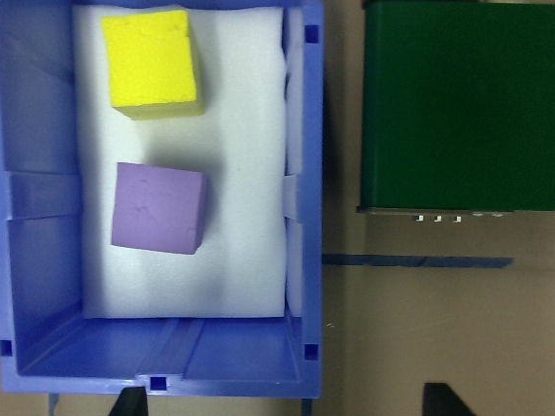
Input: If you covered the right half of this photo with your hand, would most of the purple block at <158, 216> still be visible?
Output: yes
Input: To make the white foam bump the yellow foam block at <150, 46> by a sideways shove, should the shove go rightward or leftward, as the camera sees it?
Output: leftward
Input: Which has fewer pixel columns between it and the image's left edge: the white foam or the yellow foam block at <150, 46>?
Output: the yellow foam block
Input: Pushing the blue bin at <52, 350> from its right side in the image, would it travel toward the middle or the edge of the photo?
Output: the edge
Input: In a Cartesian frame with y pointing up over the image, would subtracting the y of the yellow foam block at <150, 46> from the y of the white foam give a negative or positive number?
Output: negative
